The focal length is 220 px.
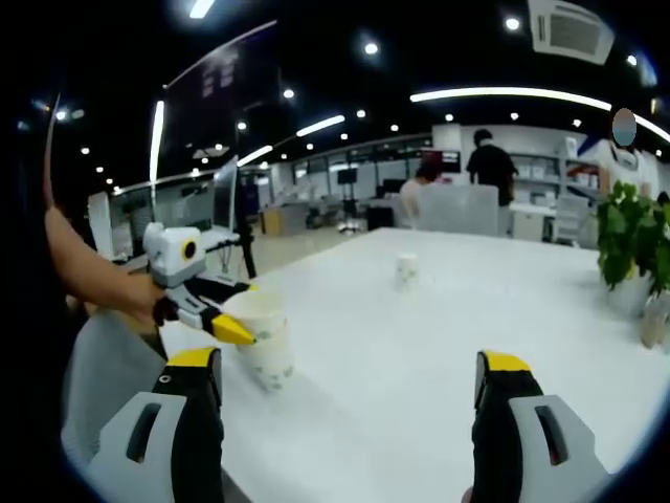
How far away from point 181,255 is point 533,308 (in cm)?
62.6

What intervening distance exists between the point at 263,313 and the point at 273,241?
5.23 meters

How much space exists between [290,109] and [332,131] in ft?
6.49

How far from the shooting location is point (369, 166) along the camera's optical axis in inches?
220.14

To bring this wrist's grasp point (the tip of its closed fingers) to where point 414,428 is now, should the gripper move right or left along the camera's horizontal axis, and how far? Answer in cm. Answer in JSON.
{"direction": "right", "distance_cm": 6.4}

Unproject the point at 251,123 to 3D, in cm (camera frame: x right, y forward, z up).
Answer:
(-201.3, 382.8, 281.7)

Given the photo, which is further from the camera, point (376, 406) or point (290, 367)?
point (290, 367)

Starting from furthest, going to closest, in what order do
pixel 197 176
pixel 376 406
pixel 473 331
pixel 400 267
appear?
1. pixel 197 176
2. pixel 400 267
3. pixel 473 331
4. pixel 376 406

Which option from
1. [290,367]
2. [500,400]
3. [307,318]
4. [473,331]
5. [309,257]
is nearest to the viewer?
[500,400]

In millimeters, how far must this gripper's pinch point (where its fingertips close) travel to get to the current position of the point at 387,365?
202

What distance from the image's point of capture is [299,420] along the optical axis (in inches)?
8.16

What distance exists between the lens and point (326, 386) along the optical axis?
264mm

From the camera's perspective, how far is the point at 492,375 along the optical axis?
2.78 inches

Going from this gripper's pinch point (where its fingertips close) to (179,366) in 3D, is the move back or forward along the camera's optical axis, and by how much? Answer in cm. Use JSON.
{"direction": "back", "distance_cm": 6.3}

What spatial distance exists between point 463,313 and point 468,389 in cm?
19.4

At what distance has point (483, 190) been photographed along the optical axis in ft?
3.15

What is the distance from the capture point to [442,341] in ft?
1.07

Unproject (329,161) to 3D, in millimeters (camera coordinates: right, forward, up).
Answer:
(-459, 5649, 2527)

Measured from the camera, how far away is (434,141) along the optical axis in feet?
14.88

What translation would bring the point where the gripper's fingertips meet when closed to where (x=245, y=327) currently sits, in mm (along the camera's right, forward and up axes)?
(-117, 81, -21)

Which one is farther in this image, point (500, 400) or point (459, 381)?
point (459, 381)

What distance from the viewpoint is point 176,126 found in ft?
1.81

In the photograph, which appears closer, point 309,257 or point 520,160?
point 309,257

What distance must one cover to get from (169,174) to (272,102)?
6.49 metres

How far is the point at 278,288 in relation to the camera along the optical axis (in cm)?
59.6

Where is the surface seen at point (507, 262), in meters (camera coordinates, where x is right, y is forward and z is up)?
(0.537, 0.603, -0.024)

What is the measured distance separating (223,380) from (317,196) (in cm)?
585.7
